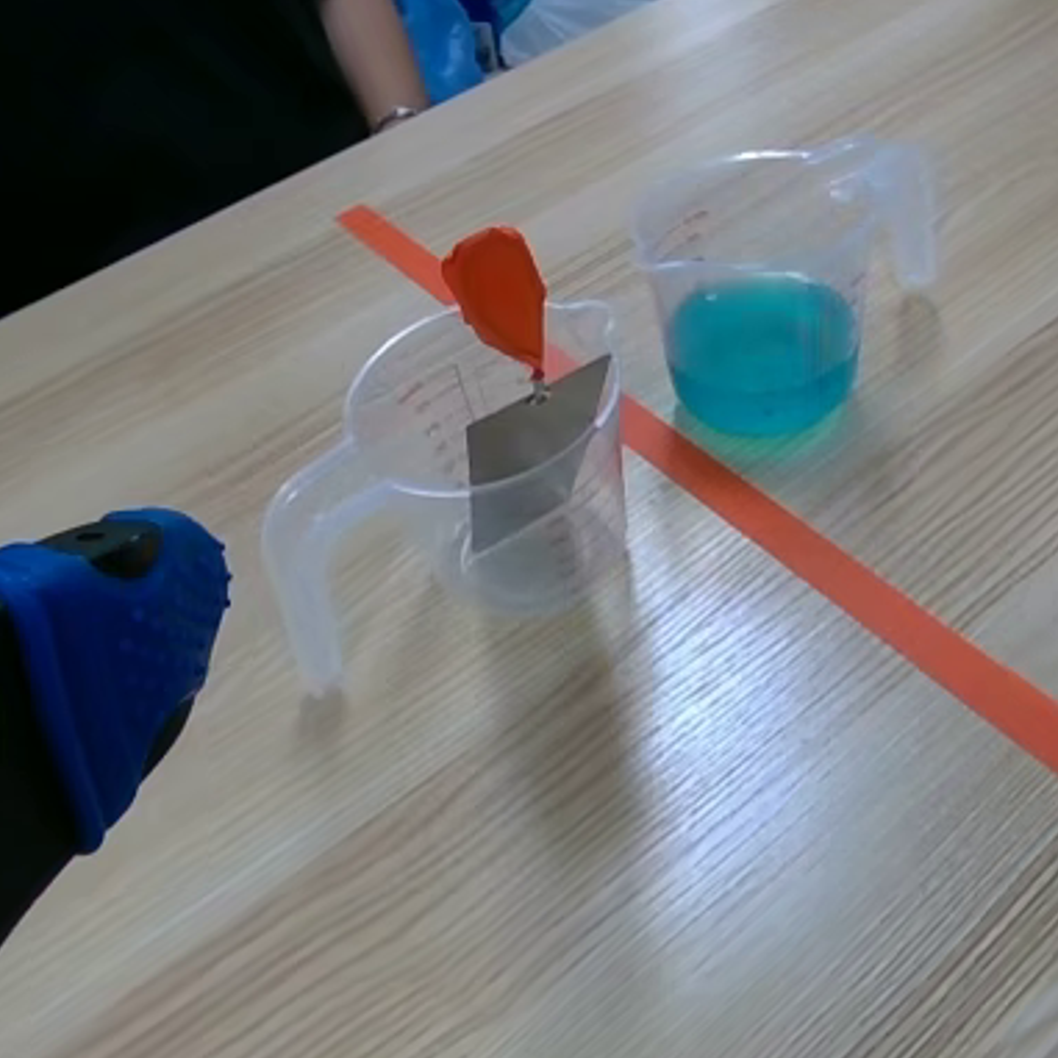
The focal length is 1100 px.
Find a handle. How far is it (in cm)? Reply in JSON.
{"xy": [331, 495], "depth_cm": 35.6}
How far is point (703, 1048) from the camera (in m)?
0.296
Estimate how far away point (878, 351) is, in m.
0.477
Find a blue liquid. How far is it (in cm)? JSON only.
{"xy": [765, 351], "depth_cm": 40.6}
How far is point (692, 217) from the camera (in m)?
0.452
